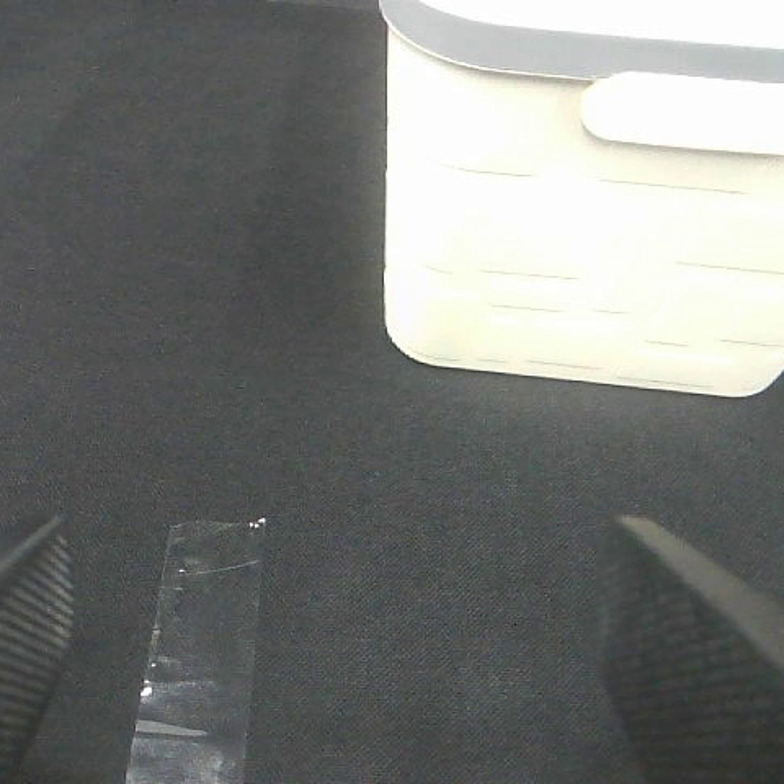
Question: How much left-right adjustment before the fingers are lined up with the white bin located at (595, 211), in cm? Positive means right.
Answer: 10.9

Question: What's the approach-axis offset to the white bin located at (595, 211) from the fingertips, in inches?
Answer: 8.9

